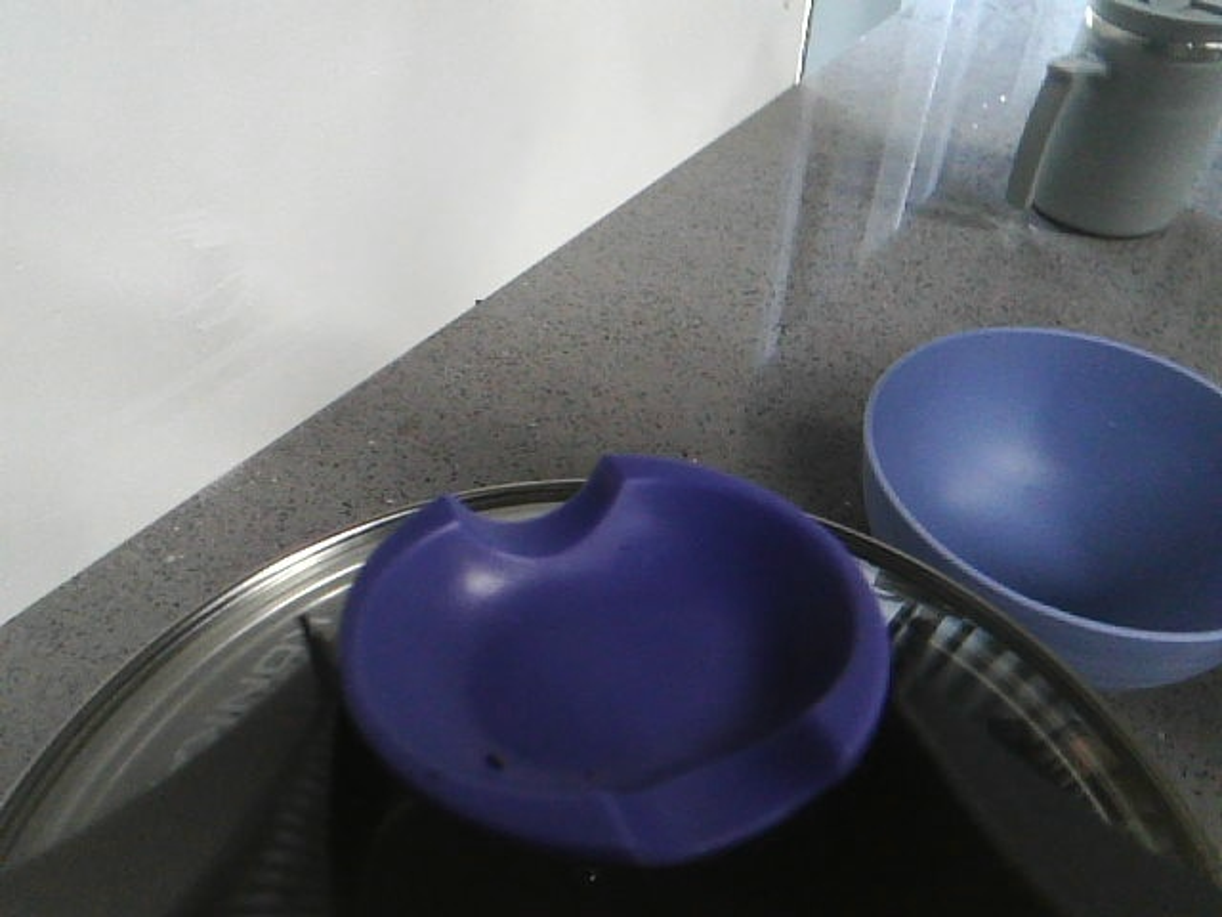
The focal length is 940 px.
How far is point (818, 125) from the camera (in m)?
0.67
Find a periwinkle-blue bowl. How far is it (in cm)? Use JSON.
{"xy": [631, 673], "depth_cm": 10.1}
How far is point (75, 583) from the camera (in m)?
0.35
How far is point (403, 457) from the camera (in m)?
0.41
